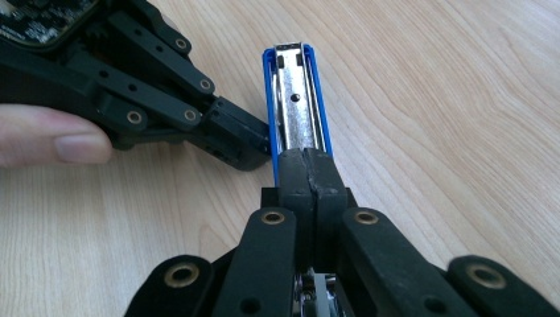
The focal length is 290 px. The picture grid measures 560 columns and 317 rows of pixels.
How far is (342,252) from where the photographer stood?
7.3 centimetres

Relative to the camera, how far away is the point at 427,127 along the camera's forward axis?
0.16 meters

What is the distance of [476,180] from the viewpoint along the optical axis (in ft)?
0.48

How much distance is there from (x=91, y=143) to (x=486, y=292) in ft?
0.38

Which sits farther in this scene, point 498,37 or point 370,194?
point 498,37

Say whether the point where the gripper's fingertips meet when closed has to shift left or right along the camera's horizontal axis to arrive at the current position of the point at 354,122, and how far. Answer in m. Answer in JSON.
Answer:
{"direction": "right", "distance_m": 0.035}

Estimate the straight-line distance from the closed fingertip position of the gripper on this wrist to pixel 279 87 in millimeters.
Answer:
37

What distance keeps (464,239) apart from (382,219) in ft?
0.30

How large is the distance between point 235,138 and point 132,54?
5.5cm

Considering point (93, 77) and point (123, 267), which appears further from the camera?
point (123, 267)

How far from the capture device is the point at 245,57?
0.646 ft

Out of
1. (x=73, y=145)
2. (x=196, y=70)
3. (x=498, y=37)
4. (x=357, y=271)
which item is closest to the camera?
(x=357, y=271)

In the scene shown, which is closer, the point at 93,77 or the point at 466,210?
the point at 93,77

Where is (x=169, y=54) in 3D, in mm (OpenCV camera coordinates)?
(-47, -45, 124)

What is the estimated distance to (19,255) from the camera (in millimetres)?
146

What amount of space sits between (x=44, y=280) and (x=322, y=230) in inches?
5.81

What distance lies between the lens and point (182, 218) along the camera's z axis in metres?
0.15

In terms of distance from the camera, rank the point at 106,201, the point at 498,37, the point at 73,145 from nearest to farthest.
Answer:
1. the point at 73,145
2. the point at 106,201
3. the point at 498,37

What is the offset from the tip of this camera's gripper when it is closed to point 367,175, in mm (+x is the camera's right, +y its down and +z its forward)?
(38, 2, 40)

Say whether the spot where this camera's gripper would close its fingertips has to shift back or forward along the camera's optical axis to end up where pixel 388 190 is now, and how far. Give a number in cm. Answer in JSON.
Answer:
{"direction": "forward", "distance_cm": 3.6}

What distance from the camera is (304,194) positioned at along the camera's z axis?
0.08 metres

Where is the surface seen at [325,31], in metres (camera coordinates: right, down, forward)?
(0.033, -0.090, 0.203)

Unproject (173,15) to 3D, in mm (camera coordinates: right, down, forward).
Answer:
(-83, -112, 223)

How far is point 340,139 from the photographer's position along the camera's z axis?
0.16 metres

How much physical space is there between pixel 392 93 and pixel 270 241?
0.15 meters

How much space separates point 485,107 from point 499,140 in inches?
0.87

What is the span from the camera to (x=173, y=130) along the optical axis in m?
0.12
